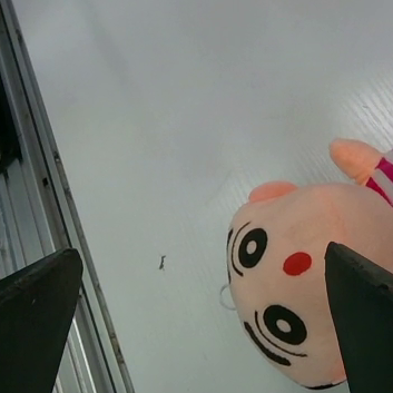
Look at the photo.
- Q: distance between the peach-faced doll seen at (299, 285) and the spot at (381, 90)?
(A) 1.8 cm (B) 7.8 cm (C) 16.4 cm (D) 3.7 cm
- C
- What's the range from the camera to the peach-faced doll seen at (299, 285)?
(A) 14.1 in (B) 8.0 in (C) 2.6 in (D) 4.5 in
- B
